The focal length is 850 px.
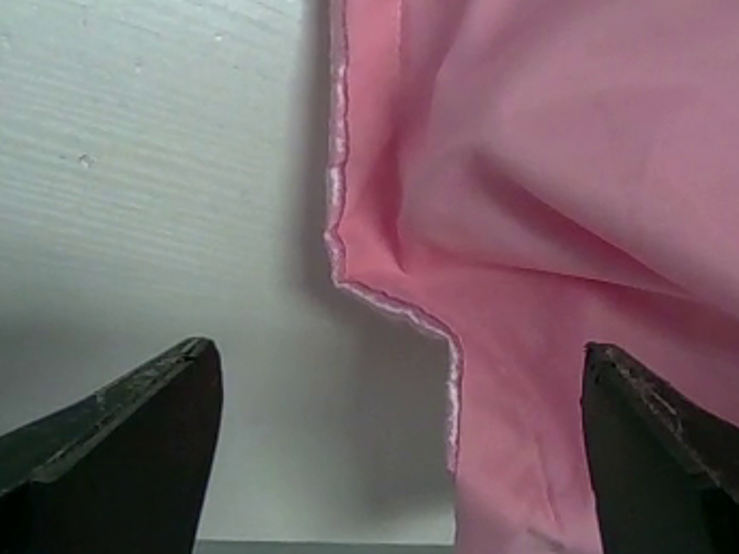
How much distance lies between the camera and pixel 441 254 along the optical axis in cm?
28.1

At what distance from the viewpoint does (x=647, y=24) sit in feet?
0.77

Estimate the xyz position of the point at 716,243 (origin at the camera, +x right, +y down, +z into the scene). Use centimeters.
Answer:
(9.5, -0.9, 22.3)

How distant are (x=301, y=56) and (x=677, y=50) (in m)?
0.12

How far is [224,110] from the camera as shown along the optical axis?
28.5 cm

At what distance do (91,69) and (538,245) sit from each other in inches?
5.85

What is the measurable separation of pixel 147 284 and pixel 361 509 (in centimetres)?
13.4

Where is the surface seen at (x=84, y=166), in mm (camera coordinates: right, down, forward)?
(-90, -35, 274)

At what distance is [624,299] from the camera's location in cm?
27.0

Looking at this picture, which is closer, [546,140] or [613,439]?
[613,439]

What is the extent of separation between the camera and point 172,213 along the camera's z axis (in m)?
0.29

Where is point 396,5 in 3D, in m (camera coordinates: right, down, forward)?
(0.009, -0.092, 0.285)

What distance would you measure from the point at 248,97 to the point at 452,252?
0.283 ft

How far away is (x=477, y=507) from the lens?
24.8 cm

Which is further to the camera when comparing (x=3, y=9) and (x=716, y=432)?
(x=3, y=9)

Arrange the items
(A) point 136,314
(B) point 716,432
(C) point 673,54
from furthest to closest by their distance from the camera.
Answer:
(A) point 136,314 → (C) point 673,54 → (B) point 716,432

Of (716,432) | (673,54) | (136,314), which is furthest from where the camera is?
(136,314)

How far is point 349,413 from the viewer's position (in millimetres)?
337

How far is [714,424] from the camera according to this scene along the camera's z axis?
3.94 inches

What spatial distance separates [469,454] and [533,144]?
92 millimetres

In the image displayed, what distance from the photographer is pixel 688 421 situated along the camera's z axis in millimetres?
102

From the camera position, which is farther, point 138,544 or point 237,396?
point 237,396
